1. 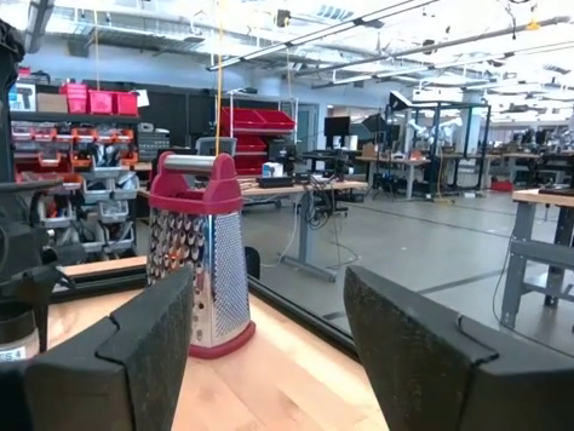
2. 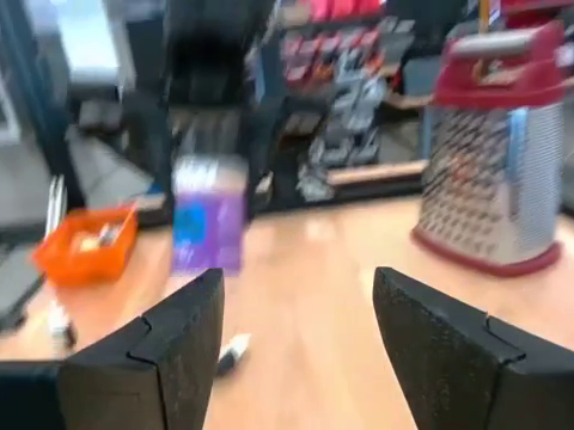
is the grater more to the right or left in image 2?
Right.

